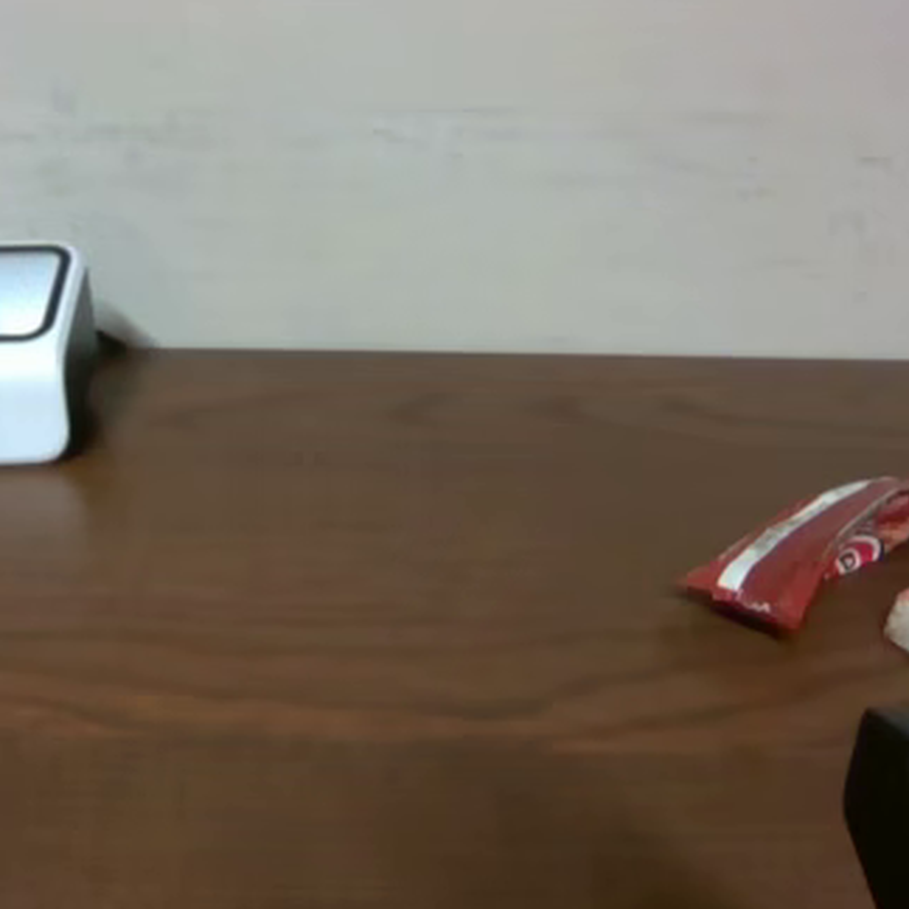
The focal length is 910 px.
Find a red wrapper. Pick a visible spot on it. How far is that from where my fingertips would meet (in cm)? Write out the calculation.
Where the fingertips would meet: pixel (363, 813), depth ≈ 9.5 cm
Red wrapper: pixel (831, 534), depth ≈ 38.3 cm
Forward = object depth − fingertip depth = 38.3 − 9.5 = 28.8 cm
Right of the fingertips ≈ 19.7 cm
Down from the fingertips ≈ -1.1 cm
Distance = √(forward² + right² + down²) = √(28.8² + 19.7² + (-1.1)²) = 34.9 cm
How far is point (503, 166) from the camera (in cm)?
54.8
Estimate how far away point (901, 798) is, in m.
0.086
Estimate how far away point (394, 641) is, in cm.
37.0
